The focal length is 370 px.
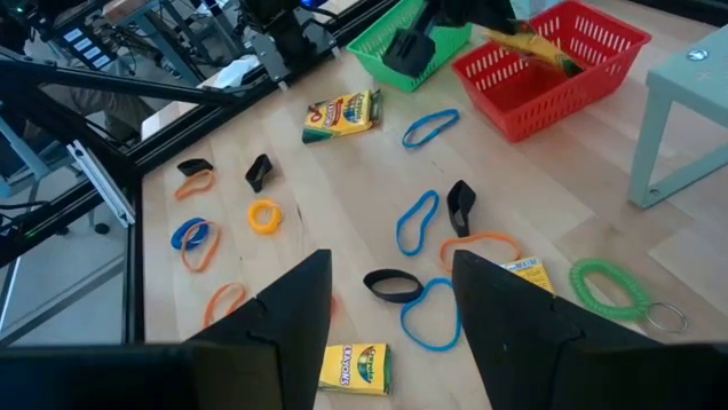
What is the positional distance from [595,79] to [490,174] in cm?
13.4

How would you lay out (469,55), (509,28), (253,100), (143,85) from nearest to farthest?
(509,28) → (469,55) → (143,85) → (253,100)

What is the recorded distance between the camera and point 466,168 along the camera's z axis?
0.40 meters

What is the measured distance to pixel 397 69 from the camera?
1.058ft

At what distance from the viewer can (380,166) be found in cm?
44.7

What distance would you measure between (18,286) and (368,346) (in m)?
2.79

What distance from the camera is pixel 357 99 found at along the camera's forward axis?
520mm

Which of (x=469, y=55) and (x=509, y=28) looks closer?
(x=509, y=28)

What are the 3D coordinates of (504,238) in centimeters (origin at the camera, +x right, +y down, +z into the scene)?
(12.8, 3.1, 33.9)

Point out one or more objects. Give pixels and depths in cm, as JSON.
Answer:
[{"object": "green coil", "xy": [610, 285], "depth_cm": 28.6}]

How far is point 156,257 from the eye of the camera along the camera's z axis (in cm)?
50.9

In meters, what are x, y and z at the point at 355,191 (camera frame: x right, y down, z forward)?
(-0.010, -0.015, 0.439)

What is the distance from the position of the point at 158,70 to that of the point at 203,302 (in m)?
2.15

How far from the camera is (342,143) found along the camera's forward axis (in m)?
0.49

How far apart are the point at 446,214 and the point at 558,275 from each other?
0.12 meters

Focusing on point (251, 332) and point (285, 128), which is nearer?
point (251, 332)

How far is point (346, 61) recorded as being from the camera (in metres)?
0.61

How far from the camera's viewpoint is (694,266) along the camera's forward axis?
0.27 metres
